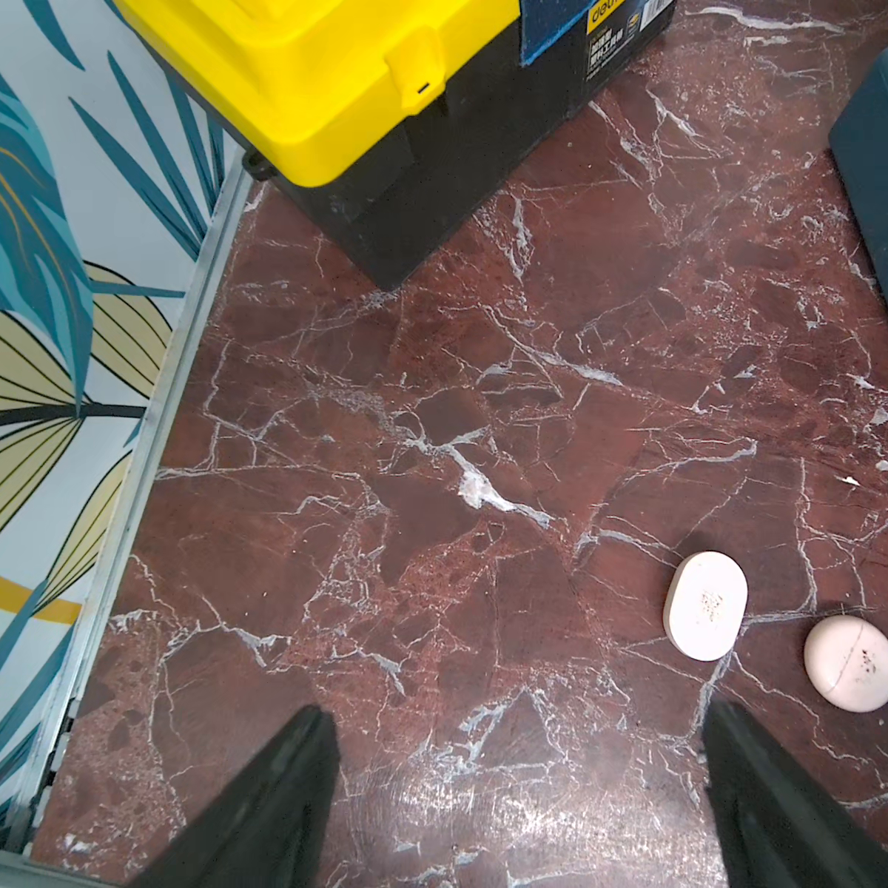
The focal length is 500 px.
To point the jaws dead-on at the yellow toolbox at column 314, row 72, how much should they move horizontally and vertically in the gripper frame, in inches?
left by 3.4 inches, up by 4.9 inches
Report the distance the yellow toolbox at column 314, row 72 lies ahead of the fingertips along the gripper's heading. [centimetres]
about 19.4 centimetres
